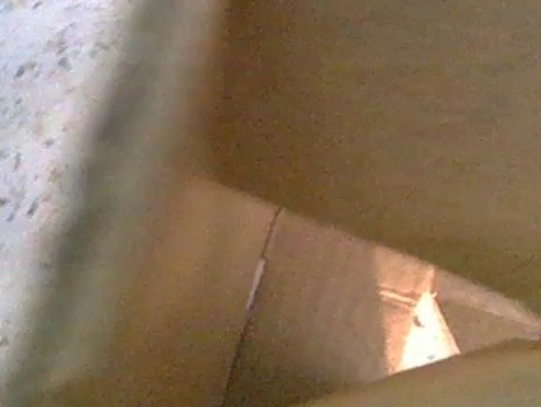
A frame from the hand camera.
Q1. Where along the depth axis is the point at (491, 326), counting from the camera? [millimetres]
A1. Close to 170 mm.

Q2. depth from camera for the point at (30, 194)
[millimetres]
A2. That's 178 mm.

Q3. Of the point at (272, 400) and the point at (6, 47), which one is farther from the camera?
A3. The point at (6, 47) is further.

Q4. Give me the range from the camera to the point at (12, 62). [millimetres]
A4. Its depth is about 189 mm.

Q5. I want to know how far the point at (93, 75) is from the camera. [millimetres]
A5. Roughly 188 mm.

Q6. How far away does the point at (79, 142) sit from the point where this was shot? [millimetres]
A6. Its depth is about 182 mm.

